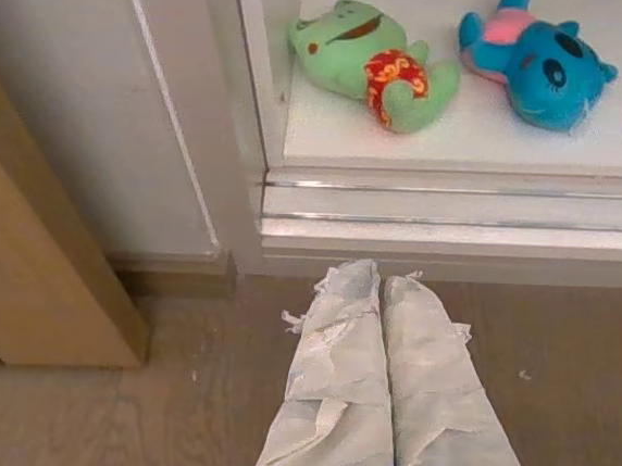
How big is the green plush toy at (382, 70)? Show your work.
Real span ≈ 17.9 cm
Edge pixels: (307, 19), (442, 111)
Span in the image = sqrt((442 - 307)^2 + (111 - 19)^2) = 163 px
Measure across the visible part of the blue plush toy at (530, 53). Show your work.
Real span ≈ 14.8 cm
Edge pixels: (493, 17), (589, 109)
Span in the image = sqrt((589 - 493)^2 + (109 - 17)^2) = 133 px
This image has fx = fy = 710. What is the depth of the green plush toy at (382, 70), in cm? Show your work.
Depth = focal length * real span / span in the image = 710 * 17.9 / 163 = 78.0 cm
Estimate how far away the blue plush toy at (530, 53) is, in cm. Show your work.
Depth = focal length * real span / span in the image = 710 * 14.8 / 133 = 79.0 cm
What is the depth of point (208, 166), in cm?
64.0
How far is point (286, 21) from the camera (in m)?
0.76
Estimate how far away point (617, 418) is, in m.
0.73
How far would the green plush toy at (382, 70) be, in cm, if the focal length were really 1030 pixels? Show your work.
Depth = focal length * real span / span in the image = 1030 * 17.9 / 163 = 113.1 cm
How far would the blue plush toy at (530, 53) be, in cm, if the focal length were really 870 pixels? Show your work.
Depth = focal length * real span / span in the image = 870 * 14.8 / 133 = 96.8 cm
